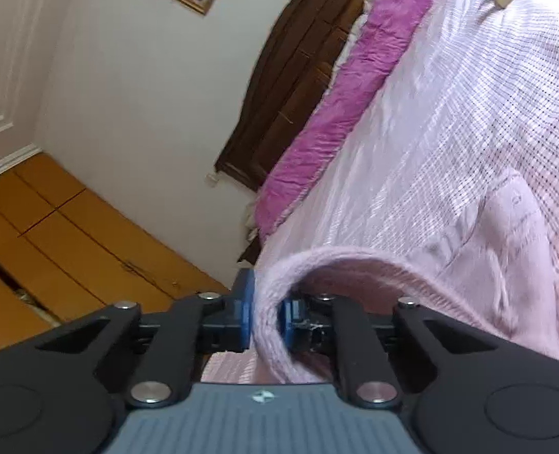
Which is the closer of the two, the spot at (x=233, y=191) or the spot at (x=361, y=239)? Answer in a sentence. The nearer one is the spot at (x=361, y=239).
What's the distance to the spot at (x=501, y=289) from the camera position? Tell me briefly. Looks like 0.206 metres.
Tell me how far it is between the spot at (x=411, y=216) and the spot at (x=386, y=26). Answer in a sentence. It comes to 1.349 metres.
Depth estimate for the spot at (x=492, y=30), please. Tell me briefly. 0.508 metres from the camera.
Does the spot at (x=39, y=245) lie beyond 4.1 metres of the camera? No
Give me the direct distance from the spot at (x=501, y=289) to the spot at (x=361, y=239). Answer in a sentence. The distance is about 0.368 metres.
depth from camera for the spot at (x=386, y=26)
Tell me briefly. 1.454 metres or so.
